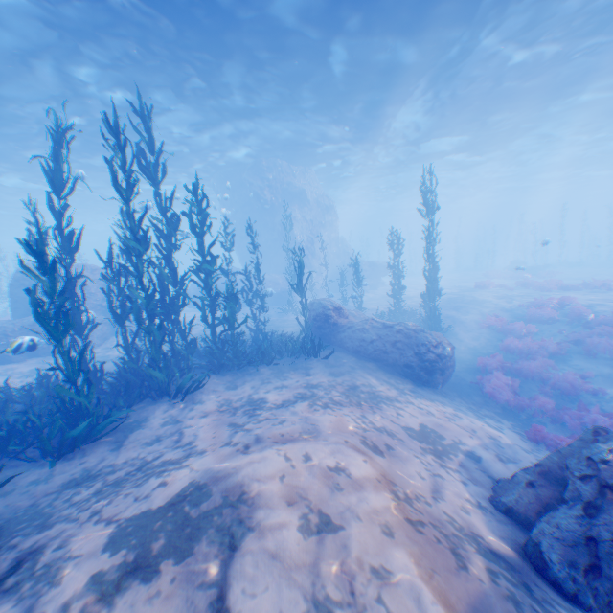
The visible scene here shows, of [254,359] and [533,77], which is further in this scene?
[533,77]

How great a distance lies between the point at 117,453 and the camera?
6102mm

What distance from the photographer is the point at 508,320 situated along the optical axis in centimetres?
1766

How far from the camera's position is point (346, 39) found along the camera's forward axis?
13.1 meters

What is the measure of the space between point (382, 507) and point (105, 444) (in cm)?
598

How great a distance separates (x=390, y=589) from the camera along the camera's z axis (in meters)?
2.66

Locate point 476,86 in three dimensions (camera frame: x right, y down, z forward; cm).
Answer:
(987, -1276, 1780)

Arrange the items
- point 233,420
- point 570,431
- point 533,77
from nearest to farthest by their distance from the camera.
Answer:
point 233,420, point 570,431, point 533,77

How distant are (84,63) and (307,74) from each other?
32.6 ft

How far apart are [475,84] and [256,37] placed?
42.3 ft

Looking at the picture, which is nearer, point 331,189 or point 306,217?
point 306,217

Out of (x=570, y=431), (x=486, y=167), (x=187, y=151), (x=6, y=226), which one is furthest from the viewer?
(x=6, y=226)

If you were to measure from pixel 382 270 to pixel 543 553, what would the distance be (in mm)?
28872

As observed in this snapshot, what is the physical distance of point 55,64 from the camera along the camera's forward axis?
43.2 feet

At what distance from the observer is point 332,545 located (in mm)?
2945

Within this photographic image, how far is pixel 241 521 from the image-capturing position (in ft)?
10.1

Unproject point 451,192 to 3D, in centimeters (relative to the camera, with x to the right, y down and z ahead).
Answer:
(2415, -1889, 5100)

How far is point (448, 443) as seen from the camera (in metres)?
6.73

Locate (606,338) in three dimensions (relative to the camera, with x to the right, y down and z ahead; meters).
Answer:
(12.18, 1.30, 12.44)

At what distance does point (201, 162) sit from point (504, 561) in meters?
30.1

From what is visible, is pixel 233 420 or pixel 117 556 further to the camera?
pixel 233 420

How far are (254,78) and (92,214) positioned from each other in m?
40.8

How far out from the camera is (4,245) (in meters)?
71.7
